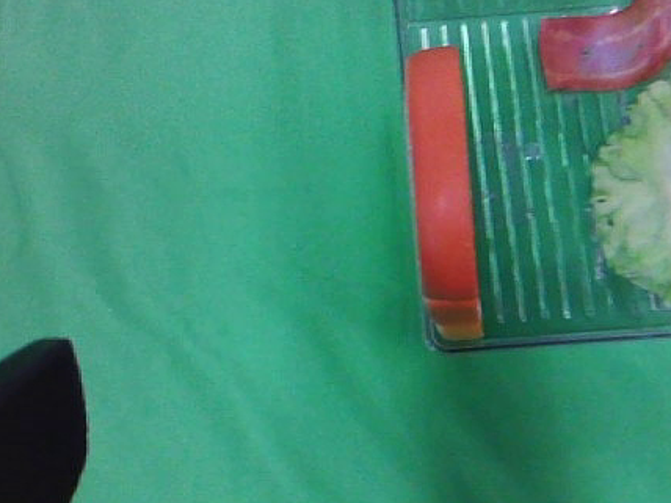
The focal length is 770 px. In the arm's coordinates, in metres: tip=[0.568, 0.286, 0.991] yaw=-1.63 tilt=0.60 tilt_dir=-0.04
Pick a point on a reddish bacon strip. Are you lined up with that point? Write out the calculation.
Reddish bacon strip: at (613, 50)
Spot straight below the gripper: (384, 377)
Gap right in the image ≈ 0.118 m
Gap up in the image ≈ 0.169 m
Image right, in the arm's axes = (cos(yaw), sin(yaw)) = (cos(-1.63), sin(-1.63)) = (-0.059, -0.998)
Image up, in the arm's axes = (-sin(yaw), cos(yaw)) = (0.998, -0.059)
Move = gap right · image right + gap up · image up = 0.118 · (-0.059, -0.998) + 0.169 · (0.998, -0.059) = (0.162, -0.128) m
Target = tip + move = (0.568, 0.286) + (0.162, -0.128) = (0.730, 0.158) m
Length of the move = √(0.162² + (-0.128)²) = 0.206 m
Lined up (within 0.02 m)? 0.206 ≥ 0.02, so no
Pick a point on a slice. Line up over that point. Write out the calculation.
Slice: at (436, 101)
Spot straight below the gripper: (384, 377)
Gap right in the image ≈ 0.016 m
Gap up in the image ≈ 0.096 m
Image right, in the arm's axes = (cos(yaw), sin(yaw)) = (cos(-1.63), sin(-1.63)) = (-0.059, -0.998)
Image up, in the arm's axes = (-sin(yaw), cos(yaw)) = (0.998, -0.059)
Move = gap right · image right + gap up · image up = 0.016 · (-0.059, -0.998) + 0.096 · (0.998, -0.059) = (0.095, -0.022) m
Target = tip + move = (0.568, 0.286) + (0.095, -0.022) = (0.663, 0.264) m
Length of the move = √(0.095² + (-0.022)²) = 0.098 m
Lined up before the move (within 0.02 m)? 0.098 ≥ 0.02, so no
